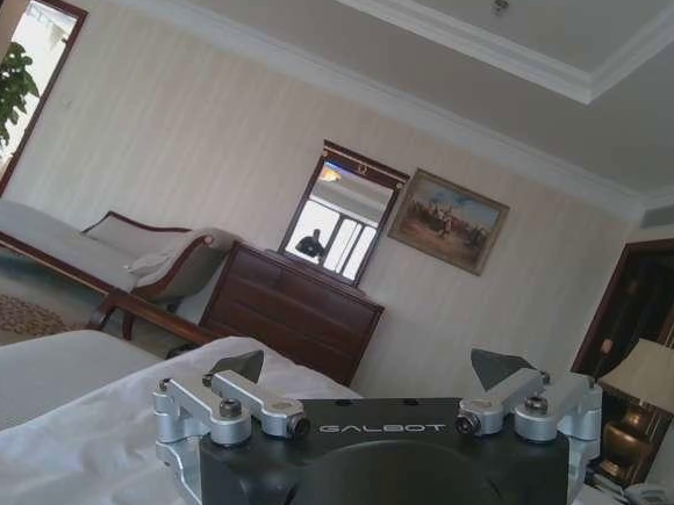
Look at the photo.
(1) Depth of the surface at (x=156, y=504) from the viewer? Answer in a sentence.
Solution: The estimated depth of the surface at (x=156, y=504) from the camera is 0.64 m.
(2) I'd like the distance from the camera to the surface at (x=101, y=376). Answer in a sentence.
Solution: Relative to the camera, the surface at (x=101, y=376) sits at a depth of 1.34 m.
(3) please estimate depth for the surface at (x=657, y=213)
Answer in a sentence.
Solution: The image puts the surface at (x=657, y=213) at a depth of 3.32 m.
